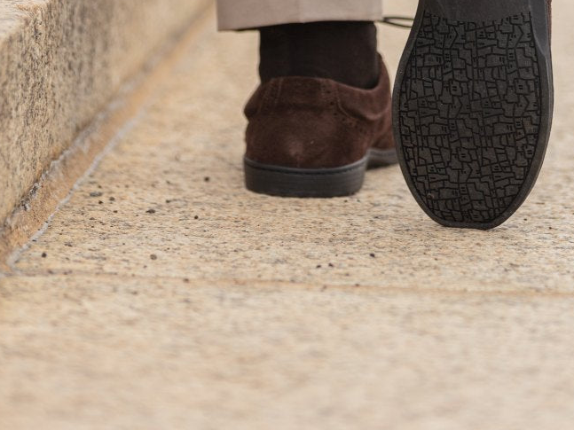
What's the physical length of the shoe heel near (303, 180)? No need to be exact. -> approx. 8 centimeters
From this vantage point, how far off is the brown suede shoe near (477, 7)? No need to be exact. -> approx. 162 centimeters
